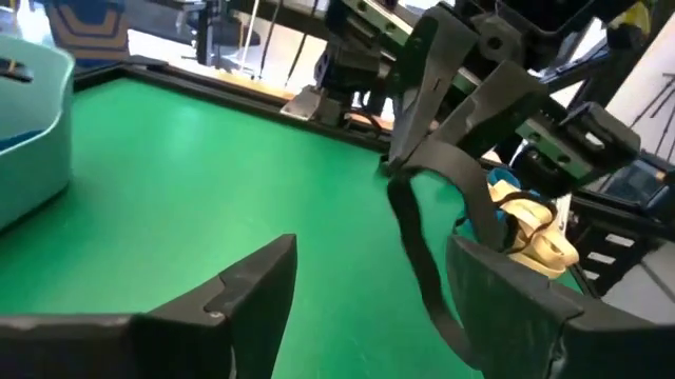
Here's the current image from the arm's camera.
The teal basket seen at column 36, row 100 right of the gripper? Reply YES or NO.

NO

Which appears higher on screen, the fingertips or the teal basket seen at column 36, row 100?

In the photo, the teal basket seen at column 36, row 100 appears higher than the fingertips.

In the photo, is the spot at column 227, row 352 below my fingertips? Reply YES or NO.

YES.

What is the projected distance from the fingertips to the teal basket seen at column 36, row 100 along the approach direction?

The teal basket seen at column 36, row 100 is 0.223 metres ahead.

